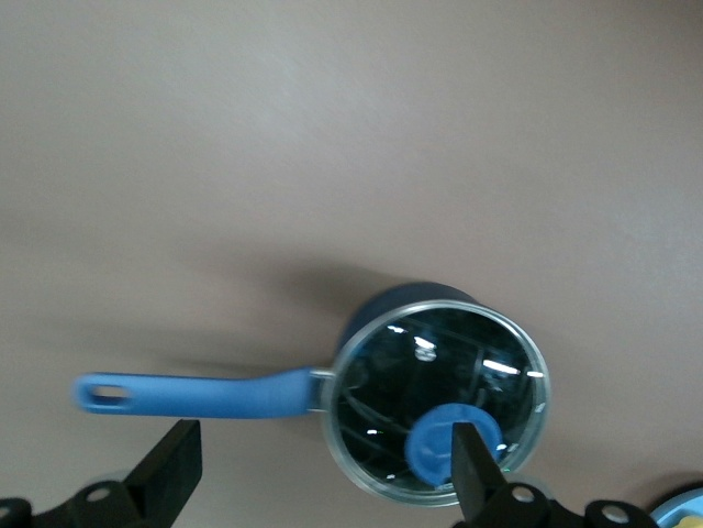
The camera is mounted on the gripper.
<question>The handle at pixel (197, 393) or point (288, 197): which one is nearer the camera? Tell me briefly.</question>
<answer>That would be the handle at pixel (197, 393).</answer>
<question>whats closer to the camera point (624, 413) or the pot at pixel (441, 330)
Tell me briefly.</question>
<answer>The pot at pixel (441, 330) sits closer.</answer>
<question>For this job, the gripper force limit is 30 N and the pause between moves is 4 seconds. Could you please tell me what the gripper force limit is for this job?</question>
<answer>The gripper force limit is 30 N.</answer>
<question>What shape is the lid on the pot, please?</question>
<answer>The lid is round.</answer>
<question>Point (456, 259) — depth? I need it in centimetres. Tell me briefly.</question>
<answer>I'd say 38 cm.</answer>
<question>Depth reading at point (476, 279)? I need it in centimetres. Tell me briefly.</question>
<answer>I'd say 38 cm.</answer>
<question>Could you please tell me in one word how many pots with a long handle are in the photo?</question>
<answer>One</answer>
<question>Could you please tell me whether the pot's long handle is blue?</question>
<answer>Yes, it is blue.</answer>
